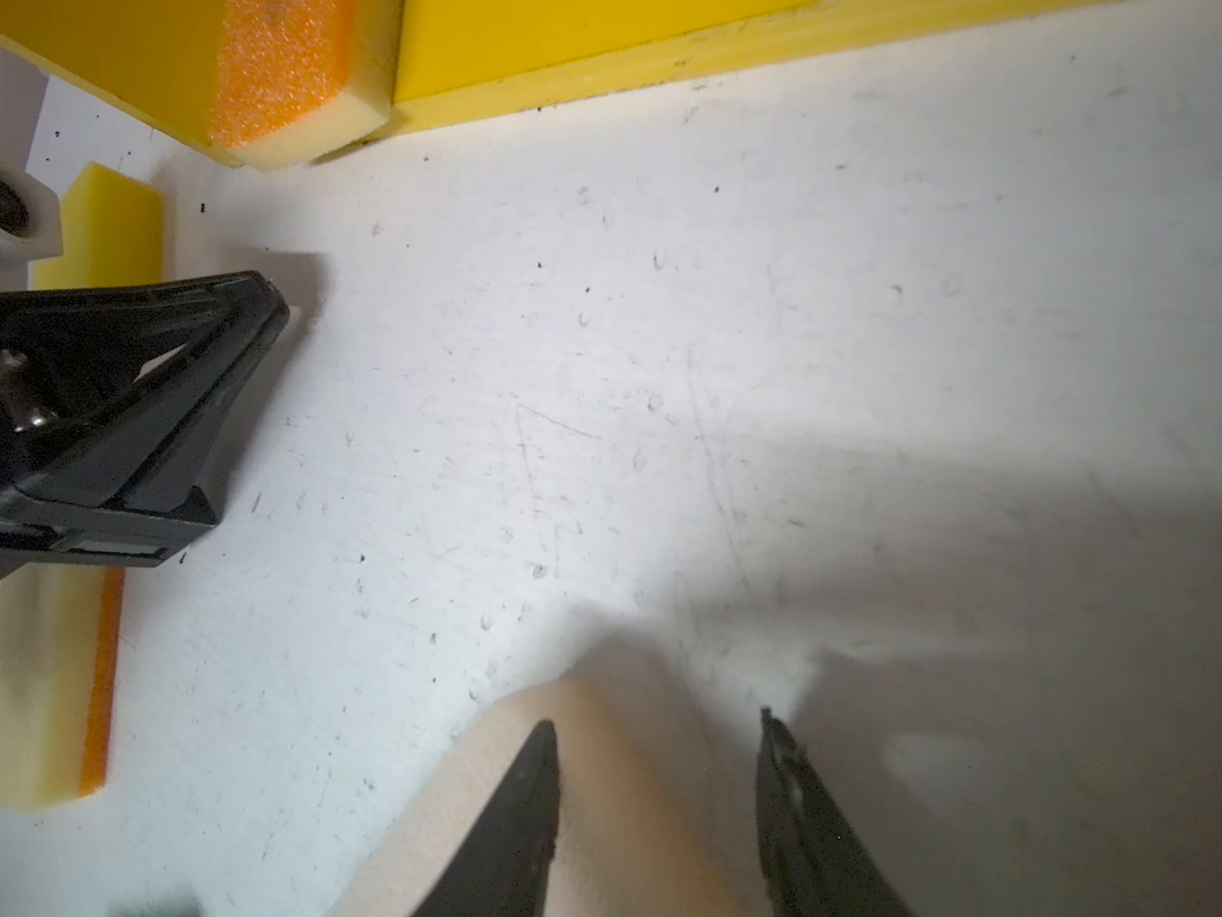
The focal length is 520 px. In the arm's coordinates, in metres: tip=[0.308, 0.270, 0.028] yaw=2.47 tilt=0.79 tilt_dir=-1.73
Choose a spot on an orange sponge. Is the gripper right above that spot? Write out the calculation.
Orange sponge: pixel (286, 71)
Going straight down, the gripper lands at: (692, 718)
Error right in the image ≈ -0.123 m
Error up in the image ≈ 0.178 m
Image right, in the arm's axes = (cos(yaw), sin(yaw)) = (cos(2.47), sin(2.47)) = (-0.783, 0.622)
Image up, in the arm's axes = (-sin(yaw), cos(yaw)) = (-0.622, -0.783)
Move = error right * image right + error up * image up = -0.123 * (-0.783, 0.622) + 0.178 * (-0.622, -0.783) = (-0.014, -0.216) m
Goal = tip + move = (0.308, 0.270) + (-0.014, -0.216) = (0.294, 0.054) m
Distance to move = sqrt((-0.014)^2 + (-0.216)^2) = 0.216 m
Lined up (within 0.02 m)? 0.216 >= 0.02, so no
